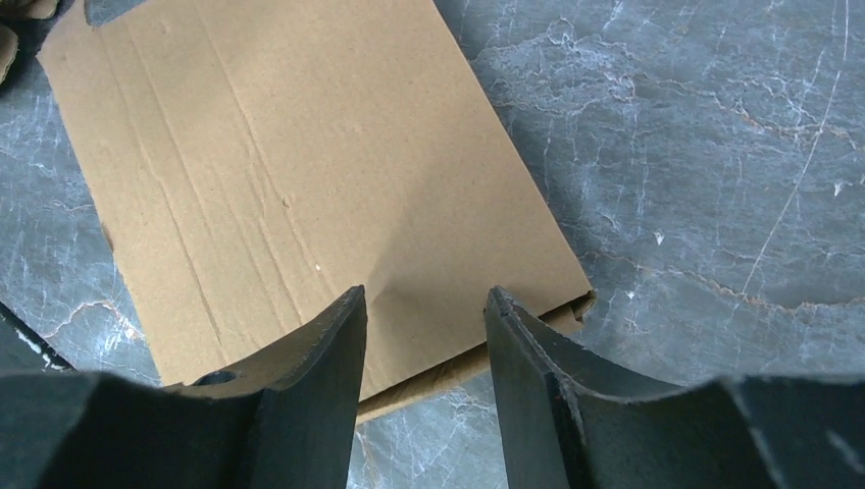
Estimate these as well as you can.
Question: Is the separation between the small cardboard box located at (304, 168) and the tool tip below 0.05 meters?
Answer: No.

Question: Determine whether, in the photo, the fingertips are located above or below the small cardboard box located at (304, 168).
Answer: Below.

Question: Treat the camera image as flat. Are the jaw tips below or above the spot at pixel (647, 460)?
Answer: Above.

